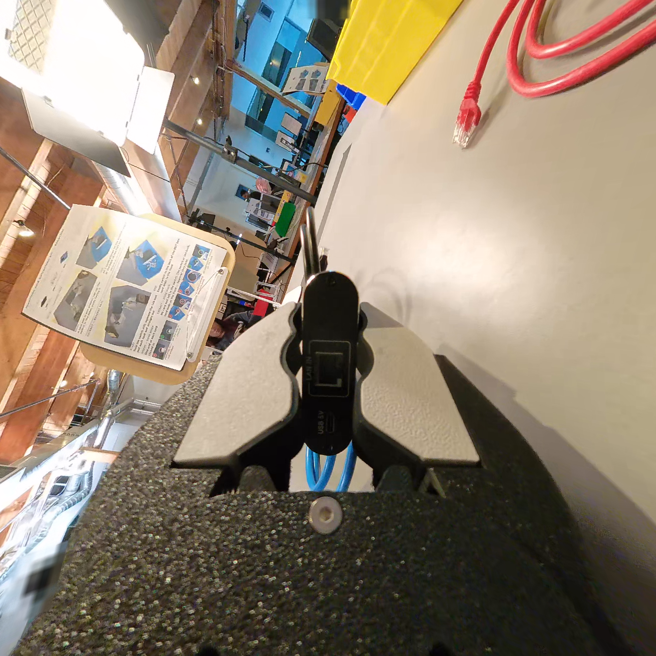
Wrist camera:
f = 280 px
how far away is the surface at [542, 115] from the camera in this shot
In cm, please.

15.6

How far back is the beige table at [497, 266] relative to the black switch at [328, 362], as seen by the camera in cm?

4.2

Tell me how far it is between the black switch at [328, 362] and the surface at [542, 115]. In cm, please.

18.7

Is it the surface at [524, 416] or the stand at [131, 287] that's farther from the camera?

stand at [131, 287]

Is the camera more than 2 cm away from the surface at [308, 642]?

Yes.

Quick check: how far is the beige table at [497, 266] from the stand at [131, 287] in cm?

66.9

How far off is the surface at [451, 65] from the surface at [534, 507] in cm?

39.1

